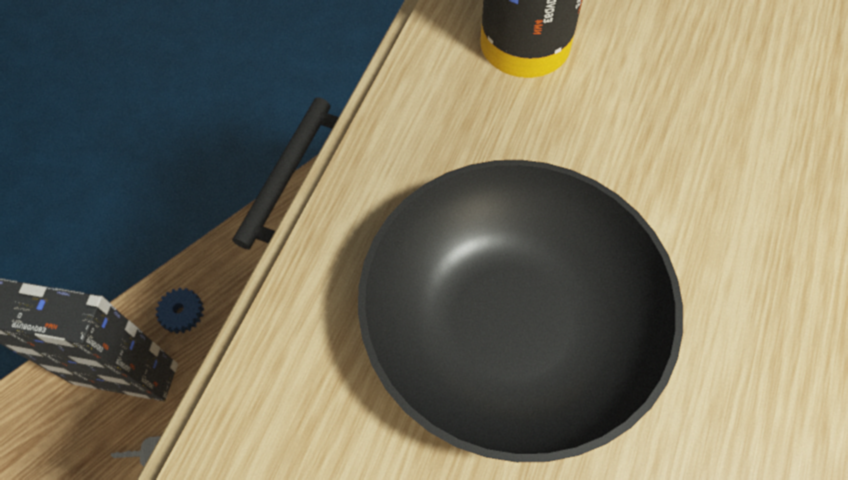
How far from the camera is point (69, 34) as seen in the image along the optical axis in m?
1.78

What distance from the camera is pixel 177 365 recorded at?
68.2 cm

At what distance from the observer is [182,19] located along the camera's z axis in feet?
5.88

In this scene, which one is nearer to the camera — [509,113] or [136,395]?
[509,113]

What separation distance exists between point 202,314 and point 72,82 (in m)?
1.27

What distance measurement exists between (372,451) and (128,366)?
37.2 cm

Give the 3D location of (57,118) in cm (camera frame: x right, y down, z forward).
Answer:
(-85.8, -28.4, 166.2)

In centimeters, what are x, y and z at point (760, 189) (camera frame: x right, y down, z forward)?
(16.1, -2.4, 33.9)

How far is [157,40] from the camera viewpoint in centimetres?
176.4

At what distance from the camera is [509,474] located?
0.28 m

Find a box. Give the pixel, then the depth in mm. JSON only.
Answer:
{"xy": [82, 340], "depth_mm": 512}

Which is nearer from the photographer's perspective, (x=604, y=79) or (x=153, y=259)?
(x=604, y=79)

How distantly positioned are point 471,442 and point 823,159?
0.23 m

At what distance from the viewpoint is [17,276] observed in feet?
4.86

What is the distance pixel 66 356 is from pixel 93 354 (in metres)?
0.04

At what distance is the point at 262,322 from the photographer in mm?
314

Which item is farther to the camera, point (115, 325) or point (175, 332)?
point (175, 332)

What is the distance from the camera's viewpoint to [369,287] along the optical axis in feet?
0.94
